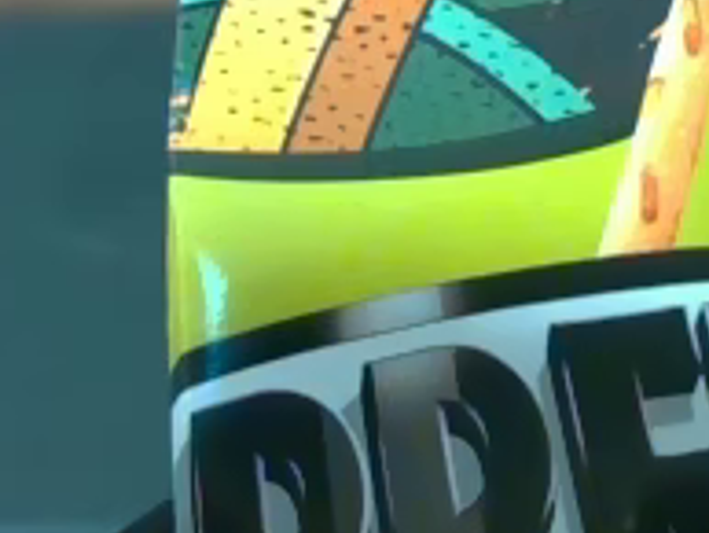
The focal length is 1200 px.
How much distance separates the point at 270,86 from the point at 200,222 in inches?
0.43

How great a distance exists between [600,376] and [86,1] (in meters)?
0.141

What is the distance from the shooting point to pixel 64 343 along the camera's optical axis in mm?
186

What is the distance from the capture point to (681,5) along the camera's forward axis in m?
0.081

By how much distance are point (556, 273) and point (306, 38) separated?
26mm

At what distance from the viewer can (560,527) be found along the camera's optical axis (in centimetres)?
7.5

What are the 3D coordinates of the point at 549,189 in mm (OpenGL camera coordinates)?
(13, 5, -81)

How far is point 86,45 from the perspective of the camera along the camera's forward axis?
0.637ft

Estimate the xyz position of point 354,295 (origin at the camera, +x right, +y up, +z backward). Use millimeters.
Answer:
(0, -2, -83)

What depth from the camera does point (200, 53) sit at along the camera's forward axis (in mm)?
93

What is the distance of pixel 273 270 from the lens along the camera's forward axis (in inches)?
3.40

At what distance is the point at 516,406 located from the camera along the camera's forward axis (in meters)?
0.077

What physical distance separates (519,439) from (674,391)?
10 mm

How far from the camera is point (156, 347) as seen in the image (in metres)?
0.181

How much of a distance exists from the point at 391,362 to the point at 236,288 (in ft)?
0.043

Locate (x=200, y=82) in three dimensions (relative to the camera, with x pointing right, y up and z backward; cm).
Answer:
(-1.1, 1.4, -9.2)

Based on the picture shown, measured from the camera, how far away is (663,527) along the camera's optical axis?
73mm
